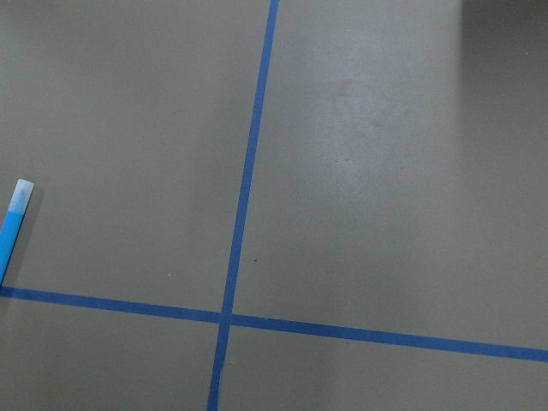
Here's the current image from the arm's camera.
Find the depth of the surface at column 497, row 131. (Unit: centimetres) approximately 40.9 centimetres
Which is at a greater distance from the camera, the surface at column 195, row 151 or the surface at column 283, row 343? the surface at column 195, row 151
Quick one: depth of the surface at column 474, row 189 (centimetres)? approximately 39.2 centimetres
Which is closer: the surface at column 69, row 44, the surface at column 198, row 273? the surface at column 198, row 273
Any idea how far the surface at column 426, row 98 is from the surface at column 69, row 44 (centimetres)? approximately 42.2 centimetres
